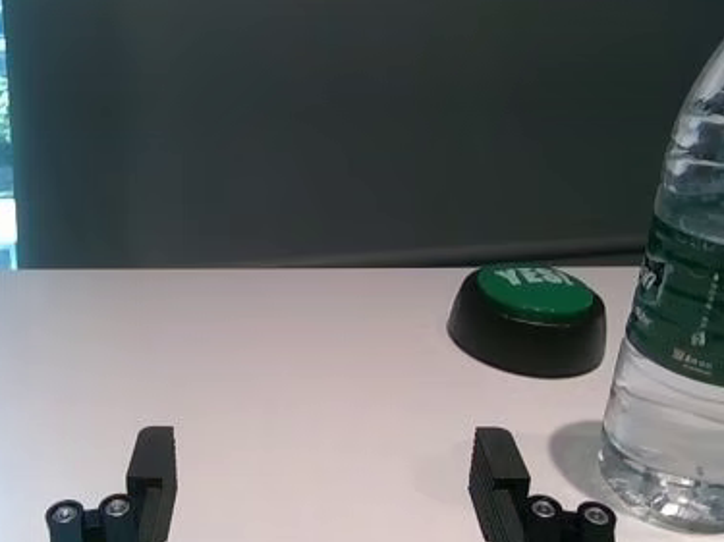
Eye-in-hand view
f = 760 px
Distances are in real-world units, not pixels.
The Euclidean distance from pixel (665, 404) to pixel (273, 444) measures 162 millimeters.
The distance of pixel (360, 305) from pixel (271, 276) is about 67 millimeters.
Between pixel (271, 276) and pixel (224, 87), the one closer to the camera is pixel (271, 276).
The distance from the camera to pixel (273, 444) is 339 millimeters.
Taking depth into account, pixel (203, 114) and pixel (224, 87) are 43 millimeters apart.
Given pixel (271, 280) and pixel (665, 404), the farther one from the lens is pixel (271, 280).
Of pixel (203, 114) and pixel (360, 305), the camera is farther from pixel (203, 114).
